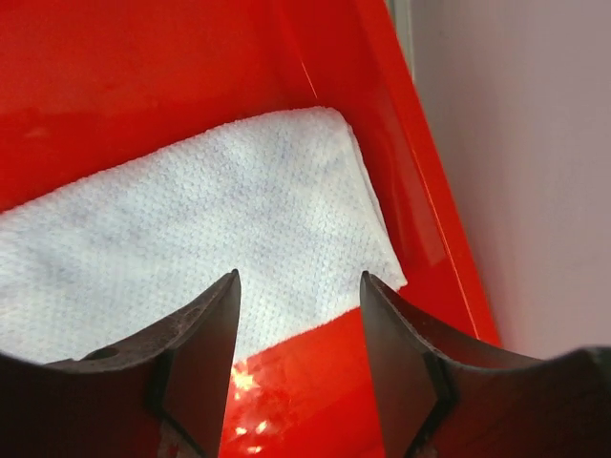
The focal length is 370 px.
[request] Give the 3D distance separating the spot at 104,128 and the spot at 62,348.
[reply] 12.6 cm
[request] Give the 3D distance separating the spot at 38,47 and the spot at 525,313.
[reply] 31.5 cm
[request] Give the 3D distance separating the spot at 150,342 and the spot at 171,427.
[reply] 1.9 cm
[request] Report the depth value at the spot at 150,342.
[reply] 8.2 cm
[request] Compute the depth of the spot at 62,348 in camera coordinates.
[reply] 20.8 cm
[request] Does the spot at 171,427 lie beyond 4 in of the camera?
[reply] no
